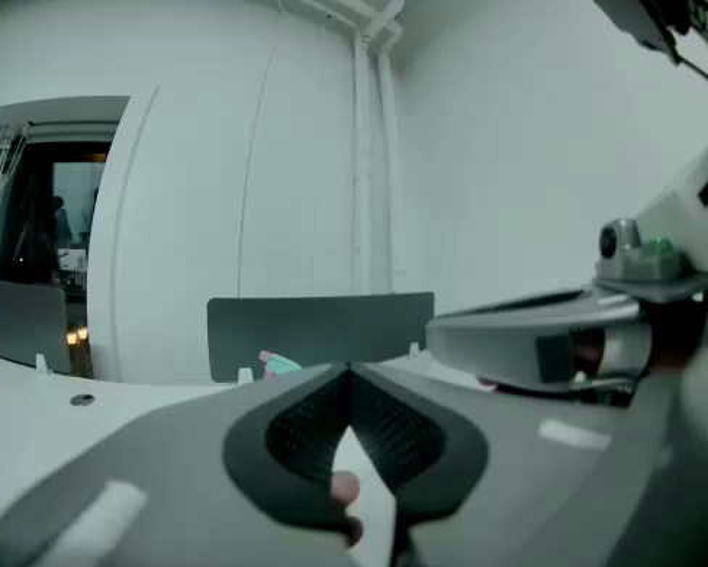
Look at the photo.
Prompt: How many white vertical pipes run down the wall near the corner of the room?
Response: There are two white vertical pipes.

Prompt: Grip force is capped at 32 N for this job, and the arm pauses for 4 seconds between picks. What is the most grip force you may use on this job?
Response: I may use at most 32 N of grip force.

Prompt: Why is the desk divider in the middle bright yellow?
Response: The divider in the middle is dark grey, not bright yellow.

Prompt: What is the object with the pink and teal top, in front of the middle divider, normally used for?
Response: Spraying liquid

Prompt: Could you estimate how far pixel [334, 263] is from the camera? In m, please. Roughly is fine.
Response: Around 0.95 meters.

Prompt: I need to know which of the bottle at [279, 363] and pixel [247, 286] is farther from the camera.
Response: Pixel [247, 286].

